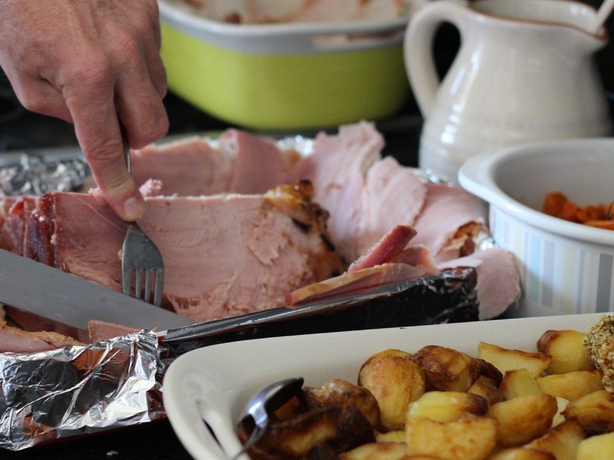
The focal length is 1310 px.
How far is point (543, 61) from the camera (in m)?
0.94
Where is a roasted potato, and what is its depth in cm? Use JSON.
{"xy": [453, 439], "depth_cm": 58.8}
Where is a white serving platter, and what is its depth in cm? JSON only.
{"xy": [318, 362], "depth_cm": 66.9}
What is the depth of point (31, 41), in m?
0.79
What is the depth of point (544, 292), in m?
0.83
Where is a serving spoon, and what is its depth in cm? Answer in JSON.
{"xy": [261, 416], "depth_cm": 60.7}
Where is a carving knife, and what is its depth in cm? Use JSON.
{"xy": [39, 285], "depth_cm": 76.4}
